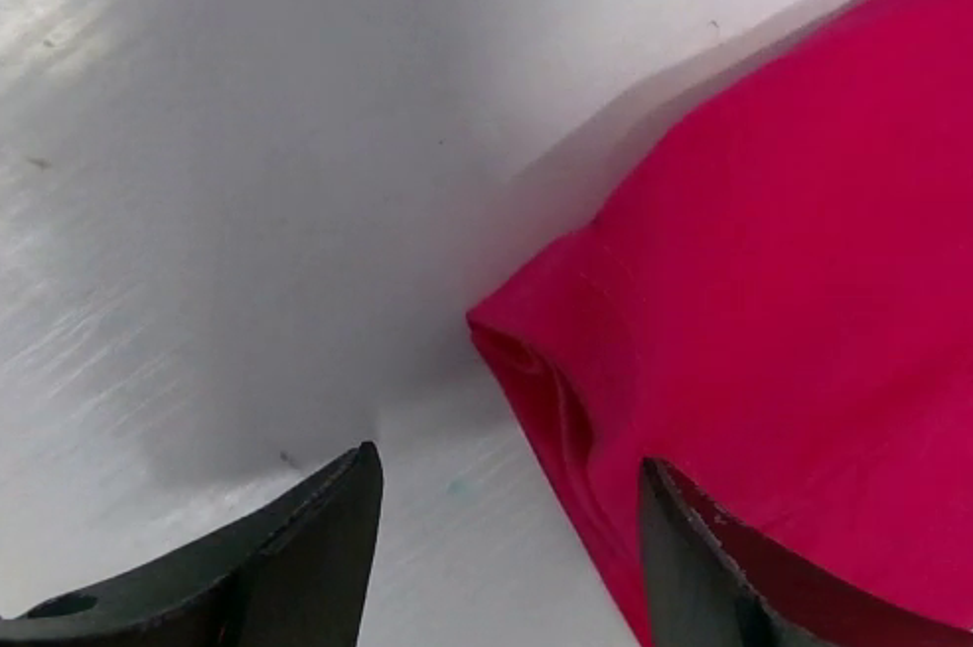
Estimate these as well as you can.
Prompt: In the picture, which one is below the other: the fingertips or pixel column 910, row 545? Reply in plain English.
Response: In the picture, pixel column 910, row 545 is below the fingertips.

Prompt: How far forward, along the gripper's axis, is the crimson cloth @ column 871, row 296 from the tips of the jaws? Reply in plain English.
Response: About 5.3cm.

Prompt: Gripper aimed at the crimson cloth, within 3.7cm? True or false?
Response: False

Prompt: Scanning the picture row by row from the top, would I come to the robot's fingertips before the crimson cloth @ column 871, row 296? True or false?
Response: False.

